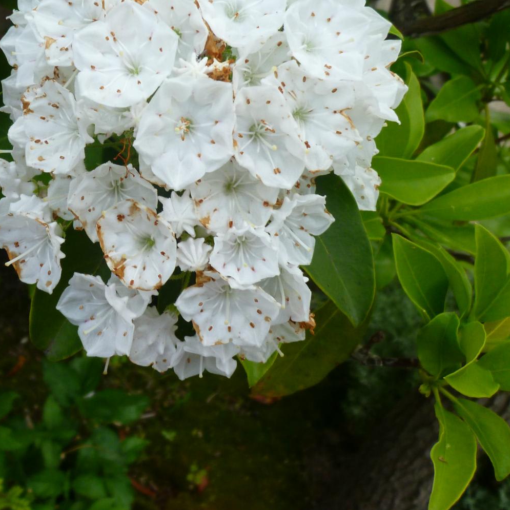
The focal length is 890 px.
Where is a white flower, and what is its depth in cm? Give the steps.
Pixel: (186, 129)
Edge pixels: (160, 178), (212, 81)
Size in pixels = sqrt((212 - 160)**2 + (178 - 81)**2) = 110 px
Actual size ~ 2.4 cm
Depth = focal length * actual size / size in pixels = 890 * 2.4 / 110 = 19.4 cm
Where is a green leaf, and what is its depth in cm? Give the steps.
Pixel: (344, 252)
Edge pixels: (332, 174), (354, 323)
Size in pixels = sqrt((354 - 332)**2 + (323 - 174)**2) = 151 px
Actual size ~ 3.8 cm
Depth = focal length * actual size / size in pixels = 890 * 3.8 / 151 = 22.4 cm
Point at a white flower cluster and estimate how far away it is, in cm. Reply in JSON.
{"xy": [184, 135], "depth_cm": 19.4}
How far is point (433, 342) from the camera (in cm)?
23.6
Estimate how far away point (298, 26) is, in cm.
20.1
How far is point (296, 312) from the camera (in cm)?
21.1
